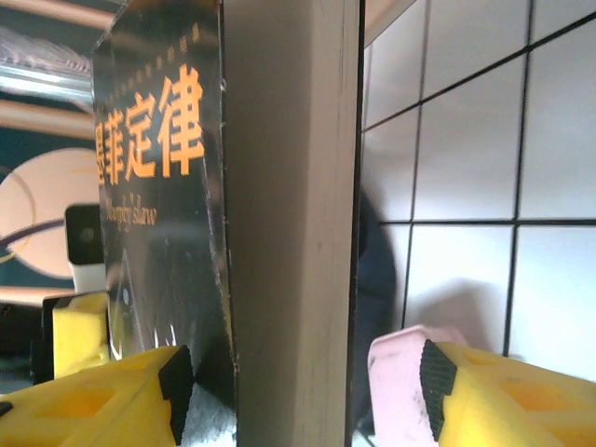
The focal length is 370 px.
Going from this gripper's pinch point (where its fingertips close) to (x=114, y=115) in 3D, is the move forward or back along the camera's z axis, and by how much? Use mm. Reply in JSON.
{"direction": "forward", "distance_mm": 45}

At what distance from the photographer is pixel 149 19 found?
0.105 meters

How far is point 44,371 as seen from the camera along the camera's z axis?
217 mm

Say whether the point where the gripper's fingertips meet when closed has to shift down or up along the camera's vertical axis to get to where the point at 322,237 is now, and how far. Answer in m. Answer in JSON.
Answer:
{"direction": "up", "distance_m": 0.032}

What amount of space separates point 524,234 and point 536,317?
0.044 metres

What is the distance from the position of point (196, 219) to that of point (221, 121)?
0.025m

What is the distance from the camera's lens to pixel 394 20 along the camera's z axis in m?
0.355

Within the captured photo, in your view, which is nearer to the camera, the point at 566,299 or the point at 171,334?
the point at 171,334

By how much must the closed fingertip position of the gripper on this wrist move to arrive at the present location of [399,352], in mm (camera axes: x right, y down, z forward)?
(64, 46, 144)

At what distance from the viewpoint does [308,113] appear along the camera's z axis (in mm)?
83

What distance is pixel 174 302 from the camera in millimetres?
100

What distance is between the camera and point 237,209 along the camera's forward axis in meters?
0.079

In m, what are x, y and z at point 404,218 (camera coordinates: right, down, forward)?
(0.091, -0.008, 0.312)

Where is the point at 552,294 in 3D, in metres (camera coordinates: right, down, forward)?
(0.128, 0.034, 0.182)

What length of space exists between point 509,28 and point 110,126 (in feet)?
0.764

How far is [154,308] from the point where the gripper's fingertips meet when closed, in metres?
0.052

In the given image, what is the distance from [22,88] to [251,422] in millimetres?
837

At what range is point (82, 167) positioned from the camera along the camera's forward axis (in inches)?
28.71

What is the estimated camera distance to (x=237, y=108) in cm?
7.7

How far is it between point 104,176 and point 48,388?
10.3 centimetres

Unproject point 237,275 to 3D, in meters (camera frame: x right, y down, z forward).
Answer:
(-0.013, 0.010, 0.080)

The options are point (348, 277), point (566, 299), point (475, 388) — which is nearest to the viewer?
point (475, 388)

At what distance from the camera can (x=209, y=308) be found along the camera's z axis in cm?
8.6

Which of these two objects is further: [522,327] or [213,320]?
[522,327]

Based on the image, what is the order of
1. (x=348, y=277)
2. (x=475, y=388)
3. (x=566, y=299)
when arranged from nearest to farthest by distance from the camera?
(x=475, y=388) < (x=348, y=277) < (x=566, y=299)
